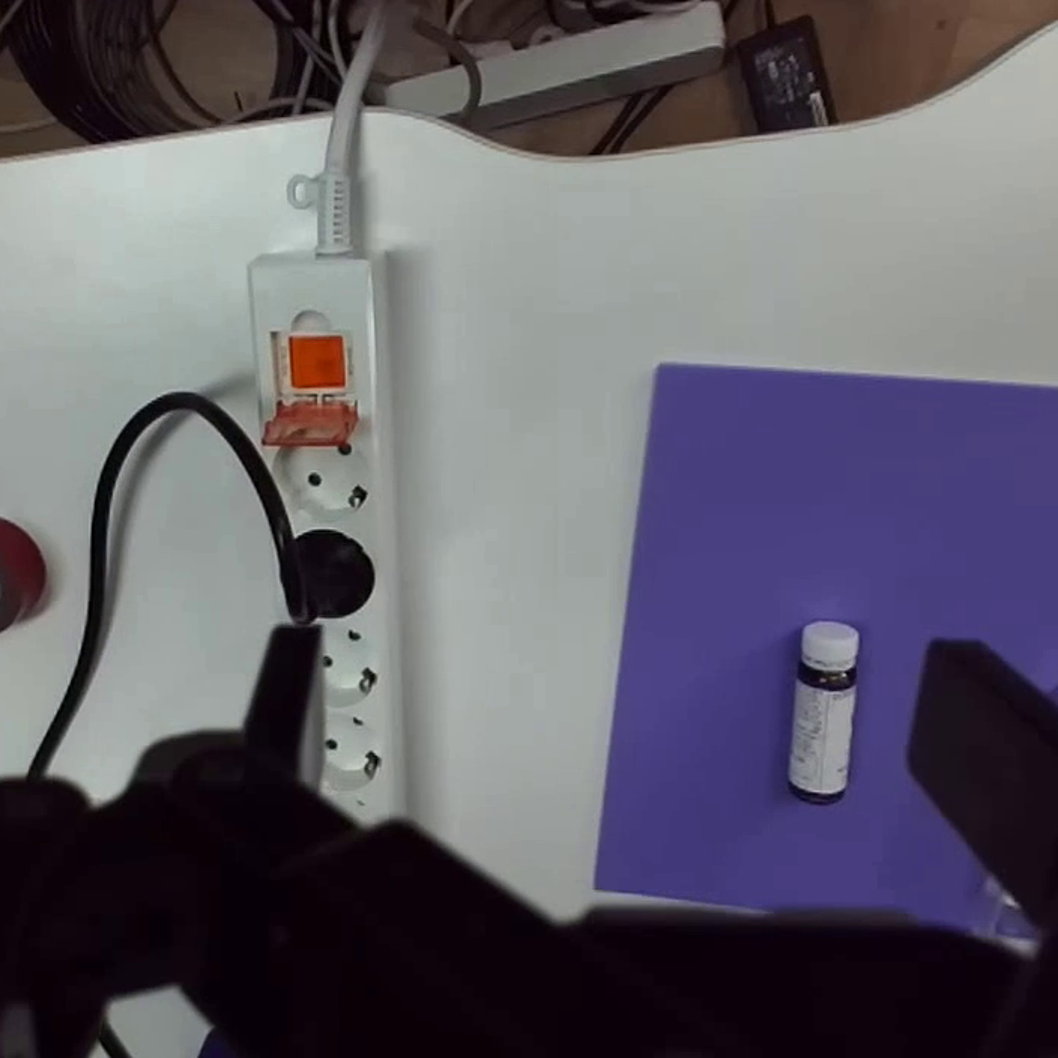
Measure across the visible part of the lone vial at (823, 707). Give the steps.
True size ≈ 8.2 cm
Endpoints: (816, 802), (831, 620)
Apparent size = √((831 - 816)² + (802 - 620)²) = 183 px
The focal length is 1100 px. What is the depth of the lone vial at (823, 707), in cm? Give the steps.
Distance = focal length × true size / apparent size = 1100 × 8.2 / 183 = 49.3 cm
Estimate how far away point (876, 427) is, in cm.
44.3
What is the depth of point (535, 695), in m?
0.503
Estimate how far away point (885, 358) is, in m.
0.435
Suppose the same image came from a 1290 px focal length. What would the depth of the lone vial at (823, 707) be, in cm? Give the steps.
Distance = focal length × true size / apparent size = 1290 × 8.2 / 183 = 57.8 cm
